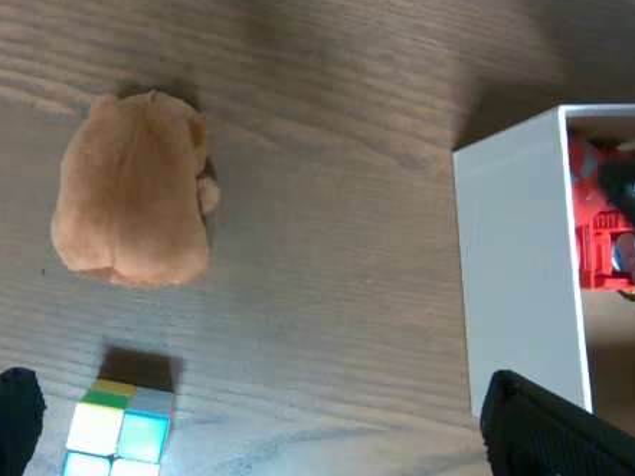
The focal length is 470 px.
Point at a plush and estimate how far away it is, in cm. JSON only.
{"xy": [134, 193], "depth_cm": 22.6}
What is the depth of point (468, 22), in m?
0.347
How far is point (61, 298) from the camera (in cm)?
29.7
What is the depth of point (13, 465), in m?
0.088
